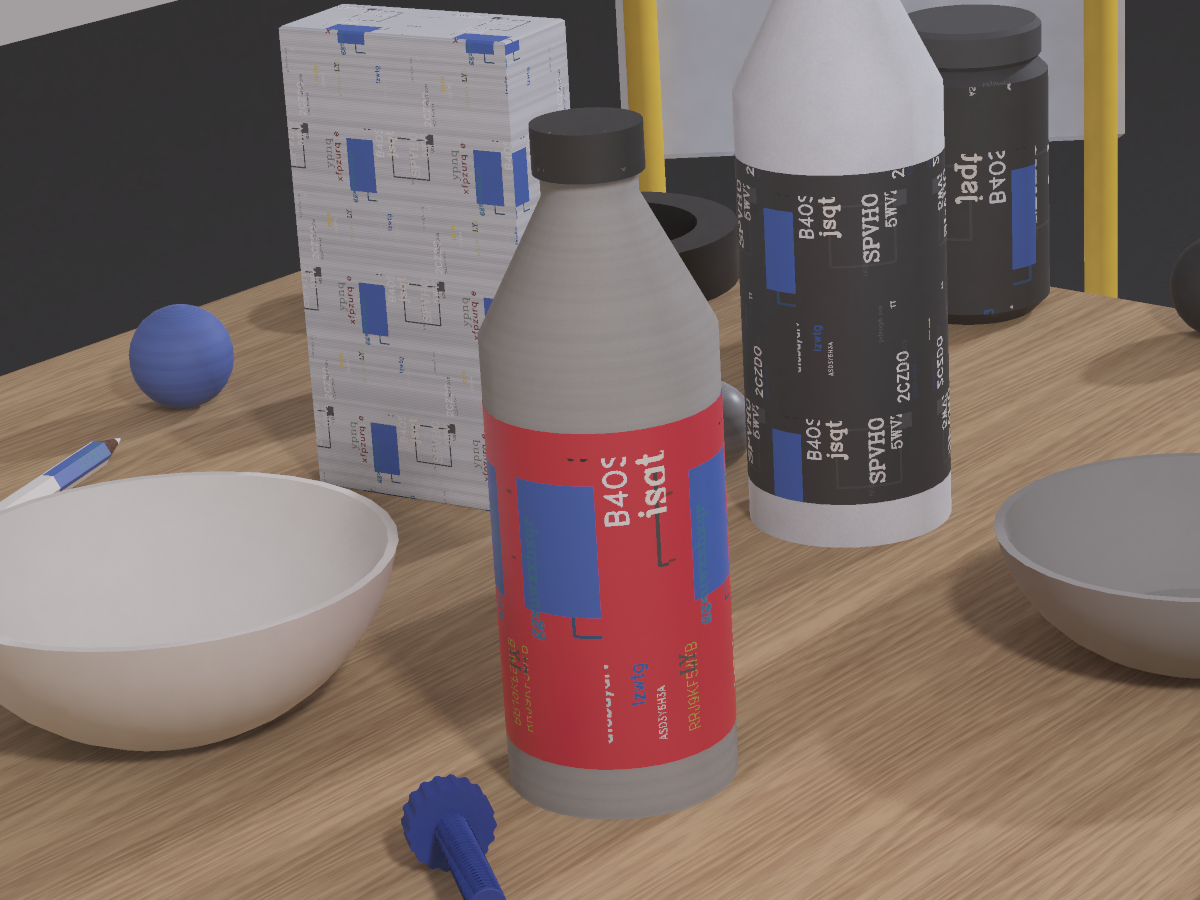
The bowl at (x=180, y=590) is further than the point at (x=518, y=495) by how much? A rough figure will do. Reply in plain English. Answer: The bowl at (x=180, y=590) is 151 mm farther back.
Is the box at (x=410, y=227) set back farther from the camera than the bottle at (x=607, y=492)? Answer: Yes
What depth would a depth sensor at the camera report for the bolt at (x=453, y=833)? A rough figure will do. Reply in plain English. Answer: Approximately 813 mm.
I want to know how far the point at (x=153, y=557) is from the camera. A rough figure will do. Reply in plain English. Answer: Depth: 984 mm.
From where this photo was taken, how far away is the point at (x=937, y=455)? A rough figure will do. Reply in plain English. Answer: It's about 1032 mm away.
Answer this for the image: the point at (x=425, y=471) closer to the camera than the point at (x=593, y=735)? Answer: No
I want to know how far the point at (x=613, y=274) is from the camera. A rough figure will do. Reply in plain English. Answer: Roughly 811 mm.
